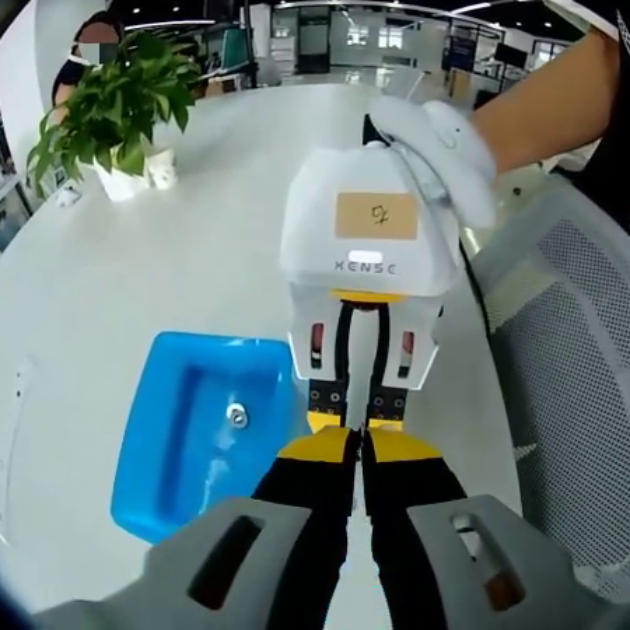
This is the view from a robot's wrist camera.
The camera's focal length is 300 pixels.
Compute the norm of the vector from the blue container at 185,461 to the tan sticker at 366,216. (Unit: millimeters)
233 mm
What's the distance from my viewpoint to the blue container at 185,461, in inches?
7.2 in
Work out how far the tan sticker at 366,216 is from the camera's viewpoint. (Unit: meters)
0.090 m
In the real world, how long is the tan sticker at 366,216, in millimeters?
25 mm
